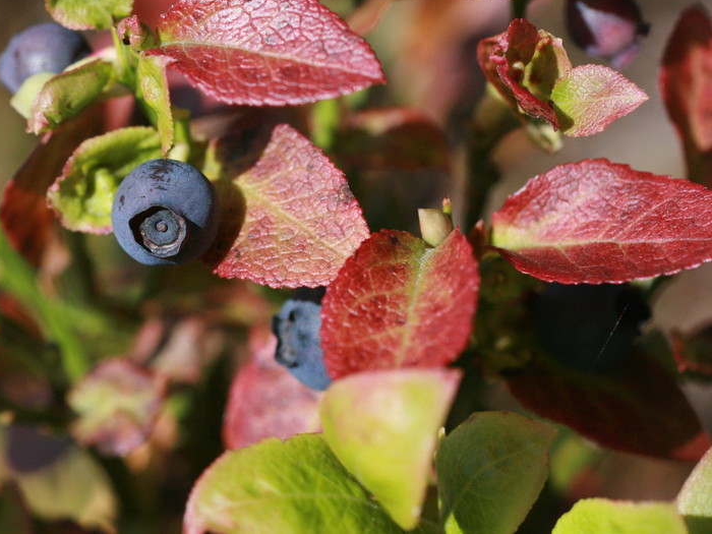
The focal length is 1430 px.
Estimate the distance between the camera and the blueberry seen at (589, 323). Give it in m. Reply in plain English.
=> It's roughly 0.108 meters from the lens.
